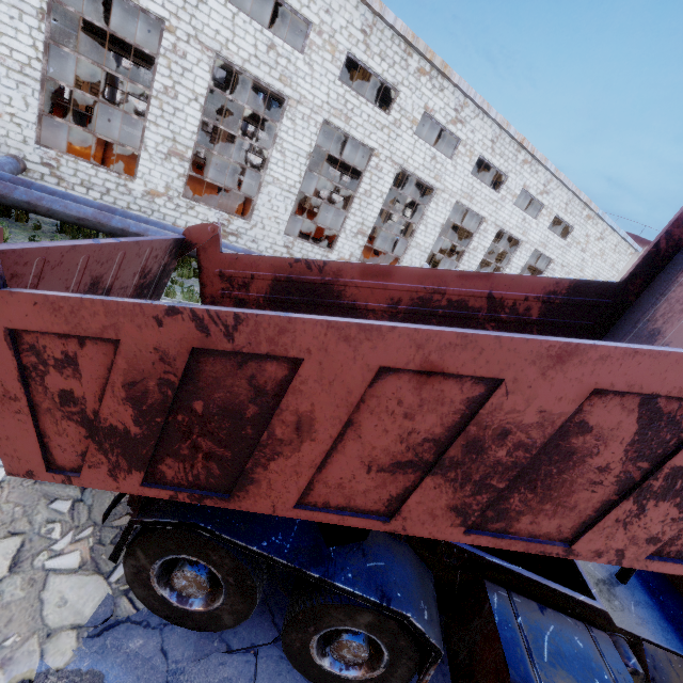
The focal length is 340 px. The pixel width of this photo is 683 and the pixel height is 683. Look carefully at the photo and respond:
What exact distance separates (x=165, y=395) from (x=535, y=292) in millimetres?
4545

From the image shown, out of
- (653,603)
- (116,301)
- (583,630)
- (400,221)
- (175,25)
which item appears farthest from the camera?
(400,221)

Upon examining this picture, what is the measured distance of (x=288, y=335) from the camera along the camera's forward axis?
1959 millimetres

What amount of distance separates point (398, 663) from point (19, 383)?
149 inches

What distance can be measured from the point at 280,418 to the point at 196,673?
9.12 feet

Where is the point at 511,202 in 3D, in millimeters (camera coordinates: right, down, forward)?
(10685, -8742, 21438)

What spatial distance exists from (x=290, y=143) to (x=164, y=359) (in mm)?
15046

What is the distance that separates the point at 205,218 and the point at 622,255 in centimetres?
3440

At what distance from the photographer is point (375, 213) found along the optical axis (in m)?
17.8

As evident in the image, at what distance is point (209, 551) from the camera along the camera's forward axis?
2875 mm

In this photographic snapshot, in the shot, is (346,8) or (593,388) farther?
(346,8)

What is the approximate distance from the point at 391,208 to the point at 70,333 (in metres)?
39.1

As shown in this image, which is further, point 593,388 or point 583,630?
point 583,630

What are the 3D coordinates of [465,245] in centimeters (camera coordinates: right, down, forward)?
(800, -615, 2198)

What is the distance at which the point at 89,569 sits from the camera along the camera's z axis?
131 inches

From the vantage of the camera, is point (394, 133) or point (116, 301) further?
point (394, 133)

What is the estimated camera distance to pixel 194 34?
11570 mm

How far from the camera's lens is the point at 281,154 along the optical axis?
14.5 m

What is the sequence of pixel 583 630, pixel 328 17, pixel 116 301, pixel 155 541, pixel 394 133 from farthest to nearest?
pixel 394 133, pixel 328 17, pixel 583 630, pixel 155 541, pixel 116 301

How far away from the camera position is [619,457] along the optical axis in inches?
78.4

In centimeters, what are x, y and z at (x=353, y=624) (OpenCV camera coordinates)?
(11, 245, 295)

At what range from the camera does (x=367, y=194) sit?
17.1m

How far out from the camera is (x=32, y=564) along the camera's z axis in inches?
123
